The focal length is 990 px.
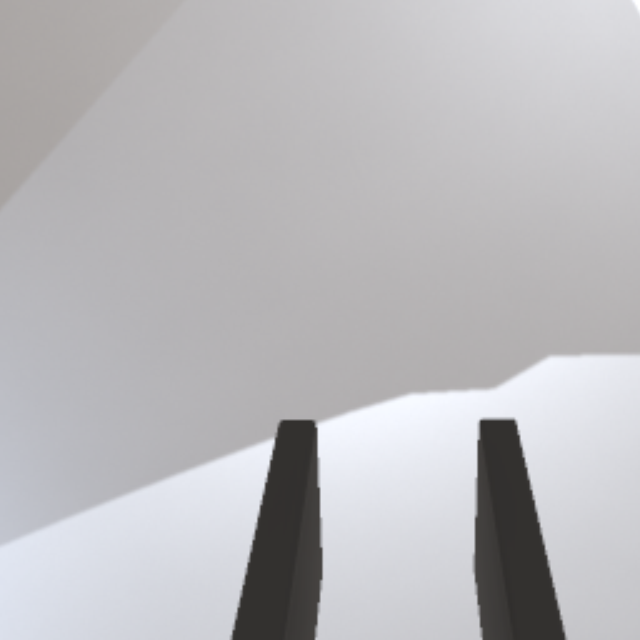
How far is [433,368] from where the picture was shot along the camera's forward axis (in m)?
0.169

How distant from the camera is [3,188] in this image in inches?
6.36

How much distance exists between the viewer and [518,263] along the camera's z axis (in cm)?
16.2

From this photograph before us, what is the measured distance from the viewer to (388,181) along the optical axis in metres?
0.158

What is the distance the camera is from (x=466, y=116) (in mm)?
153

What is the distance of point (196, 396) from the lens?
0.569ft
